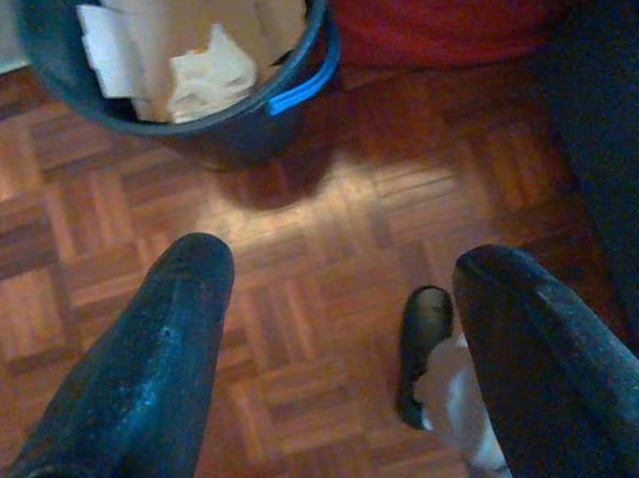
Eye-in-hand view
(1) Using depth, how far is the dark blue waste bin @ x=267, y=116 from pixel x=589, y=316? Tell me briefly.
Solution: Roughly 389 millimeters in a straight line.
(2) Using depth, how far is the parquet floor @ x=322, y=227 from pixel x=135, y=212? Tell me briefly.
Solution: Roughly 281 millimeters in a straight line.
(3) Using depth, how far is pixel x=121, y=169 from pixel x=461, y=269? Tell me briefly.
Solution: Roughly 674 millimeters in a straight line.
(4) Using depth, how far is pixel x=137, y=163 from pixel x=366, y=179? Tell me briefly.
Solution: Roughly 342 millimeters in a straight line.
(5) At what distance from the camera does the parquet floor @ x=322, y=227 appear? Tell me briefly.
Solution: 663 millimeters.
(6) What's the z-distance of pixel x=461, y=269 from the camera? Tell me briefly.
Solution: Maybe 100 millimeters.
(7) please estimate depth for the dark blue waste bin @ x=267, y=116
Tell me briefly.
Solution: Roughly 426 millimeters from the viewpoint.
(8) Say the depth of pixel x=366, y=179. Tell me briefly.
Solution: I'd estimate 662 millimeters.
